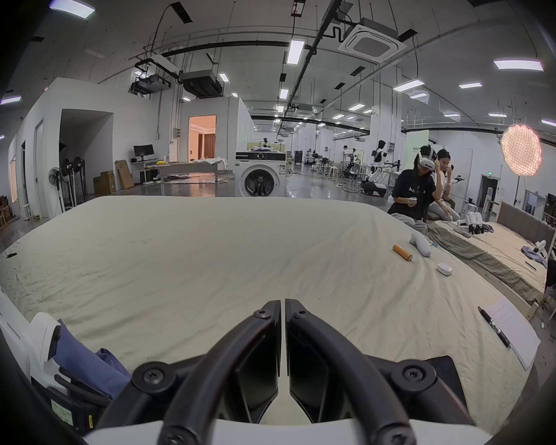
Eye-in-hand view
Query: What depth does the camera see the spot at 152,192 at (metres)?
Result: 3.699 metres
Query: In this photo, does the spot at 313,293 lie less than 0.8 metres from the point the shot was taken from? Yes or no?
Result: yes
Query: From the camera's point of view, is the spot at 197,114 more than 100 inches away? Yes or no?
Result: yes
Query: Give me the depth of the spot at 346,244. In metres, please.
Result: 0.505 metres
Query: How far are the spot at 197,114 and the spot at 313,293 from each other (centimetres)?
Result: 747.8 centimetres
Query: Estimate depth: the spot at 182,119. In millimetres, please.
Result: 5601 millimetres
